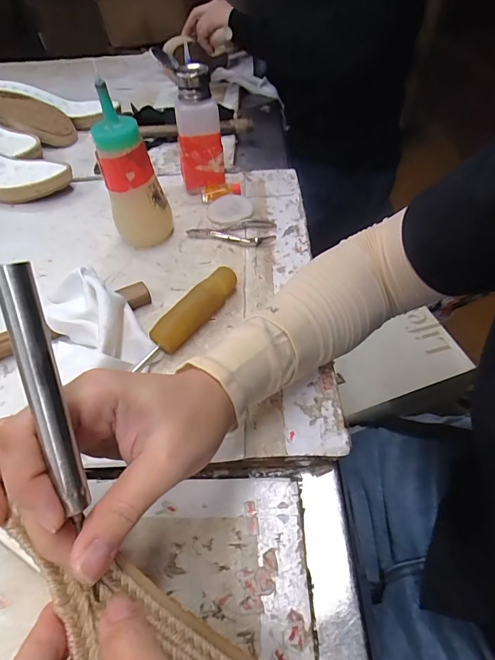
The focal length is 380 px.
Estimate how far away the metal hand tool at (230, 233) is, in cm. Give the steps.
Edge pixels: (187, 235), (275, 236)
Actual size across the view ≈ 10.4 cm
Size in the image = √((275 − 187)² + (236 − 235)²) = 88 px
Depth = focal length × actual size / size in the image = 380 × 10.4 / 88 = 44.9 cm
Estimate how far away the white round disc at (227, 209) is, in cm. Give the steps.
Edge pixels: (207, 215), (251, 203)
Actual size across the view ≈ 5.8 cm
Size in the image = √((251 − 207)² + (215 − 203)²) = 46 px
Depth = focal length × actual size / size in the image = 380 × 5.8 / 46 = 47.9 cm
